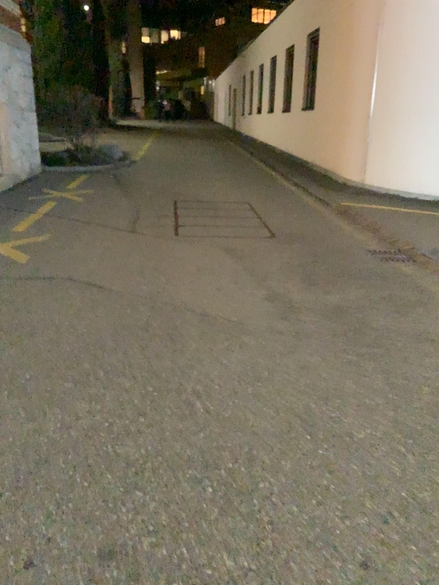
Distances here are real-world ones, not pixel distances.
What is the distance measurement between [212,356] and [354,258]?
102 inches

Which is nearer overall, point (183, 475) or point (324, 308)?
point (183, 475)

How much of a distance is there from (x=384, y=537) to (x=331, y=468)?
1.19ft

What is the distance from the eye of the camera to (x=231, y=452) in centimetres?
212

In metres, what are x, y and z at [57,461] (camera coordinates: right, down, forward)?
(-0.66, 0.72, 2.02)

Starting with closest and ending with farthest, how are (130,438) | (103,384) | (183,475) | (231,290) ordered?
(183,475), (130,438), (103,384), (231,290)

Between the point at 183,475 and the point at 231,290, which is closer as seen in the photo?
the point at 183,475

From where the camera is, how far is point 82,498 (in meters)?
1.84

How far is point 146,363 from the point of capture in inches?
110

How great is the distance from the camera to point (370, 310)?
367 centimetres

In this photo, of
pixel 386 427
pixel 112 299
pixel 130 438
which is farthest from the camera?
pixel 112 299

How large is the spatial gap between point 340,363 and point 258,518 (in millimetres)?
1314

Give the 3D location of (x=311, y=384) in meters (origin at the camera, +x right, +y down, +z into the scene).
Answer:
(0.50, 0.53, 2.68)

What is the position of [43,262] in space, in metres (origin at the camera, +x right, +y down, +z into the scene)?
(-1.54, -0.20, 4.32)

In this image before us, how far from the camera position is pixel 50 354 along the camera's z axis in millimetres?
2834

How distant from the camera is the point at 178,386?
8.53 feet

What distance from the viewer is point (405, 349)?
3094mm

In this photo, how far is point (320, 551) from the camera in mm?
1675

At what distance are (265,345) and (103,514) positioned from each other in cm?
156

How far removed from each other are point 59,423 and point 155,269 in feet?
7.24

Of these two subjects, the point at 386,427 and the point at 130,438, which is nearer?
the point at 130,438

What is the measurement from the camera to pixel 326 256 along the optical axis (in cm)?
500

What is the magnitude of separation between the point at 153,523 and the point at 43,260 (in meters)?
3.13
